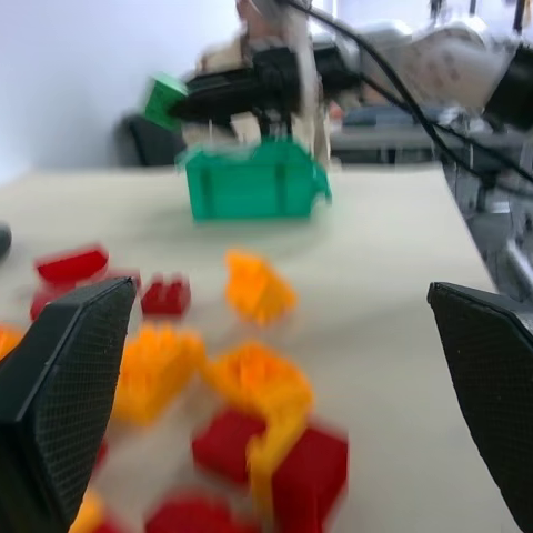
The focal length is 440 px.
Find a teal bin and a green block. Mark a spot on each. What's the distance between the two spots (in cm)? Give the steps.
Teal bin: at (268, 180), depth ≈ 51.5 cm
Green block: at (167, 89), depth ≈ 33.9 cm
Gap across the image ≈ 9.2 cm
Depth gap = 51.5 - 33.9 = 17.6 cm
Distance = √(gap across the image² + depth gap²) = √(9.2² + 17.6²) = 19.9 cm
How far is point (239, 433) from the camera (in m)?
0.198
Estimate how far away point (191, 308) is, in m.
0.349
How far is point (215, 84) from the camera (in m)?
0.344
